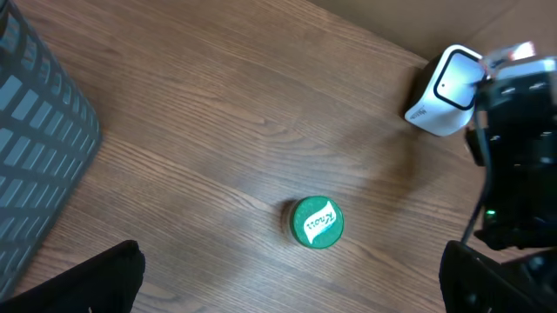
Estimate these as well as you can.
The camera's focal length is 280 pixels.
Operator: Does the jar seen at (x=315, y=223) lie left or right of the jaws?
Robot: For the jar seen at (x=315, y=223), it's right.
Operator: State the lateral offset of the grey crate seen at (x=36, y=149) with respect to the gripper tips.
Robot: 22.3 centimetres left.
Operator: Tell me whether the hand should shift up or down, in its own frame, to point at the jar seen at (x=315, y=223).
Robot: Move the gripper down.
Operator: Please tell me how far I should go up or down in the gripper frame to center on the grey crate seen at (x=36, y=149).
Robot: Move the gripper 3.4 centimetres down.
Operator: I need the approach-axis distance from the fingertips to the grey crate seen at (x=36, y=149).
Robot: Roughly 16.2 centimetres ahead of the tips.
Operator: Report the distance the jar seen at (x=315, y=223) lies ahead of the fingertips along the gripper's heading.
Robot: The jar seen at (x=315, y=223): 20.5 centimetres.
